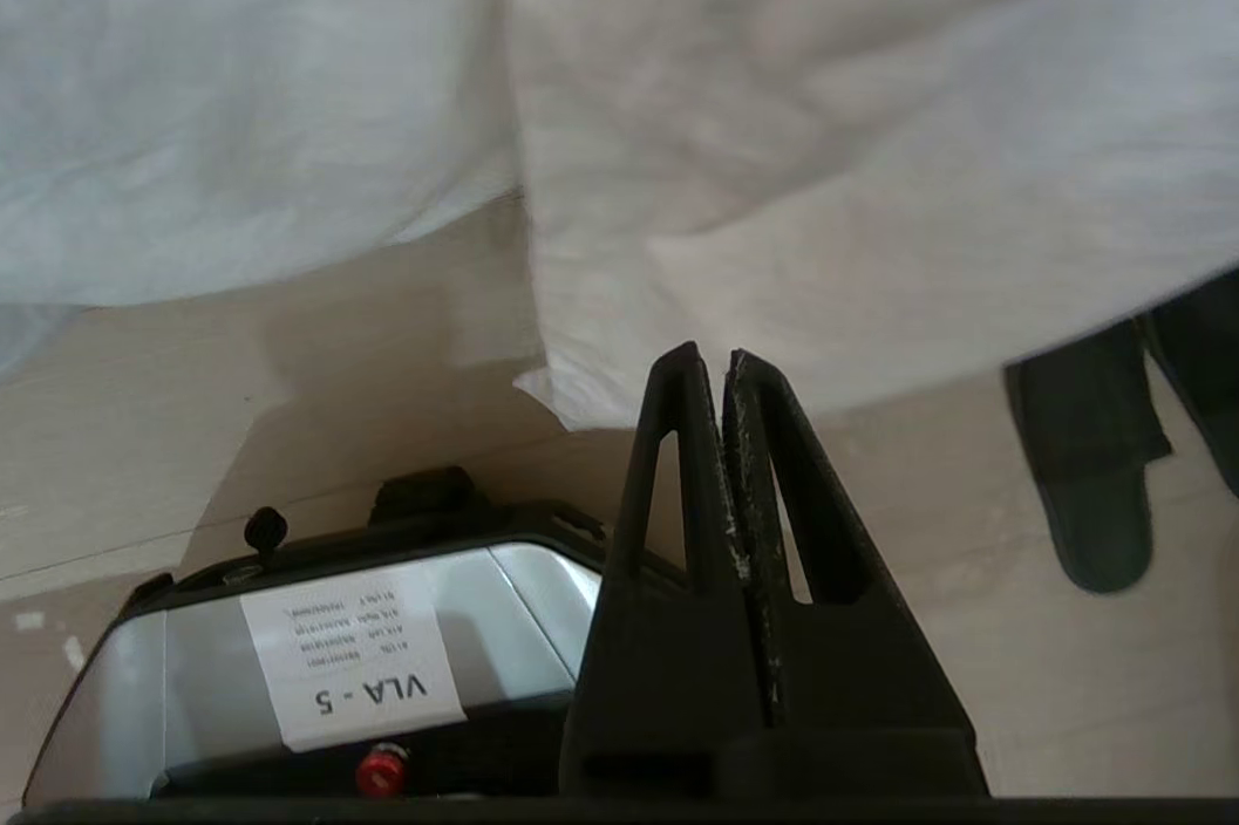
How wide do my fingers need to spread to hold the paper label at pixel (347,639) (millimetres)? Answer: 108 millimetres
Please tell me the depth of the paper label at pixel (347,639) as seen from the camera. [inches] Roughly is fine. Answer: 17 inches
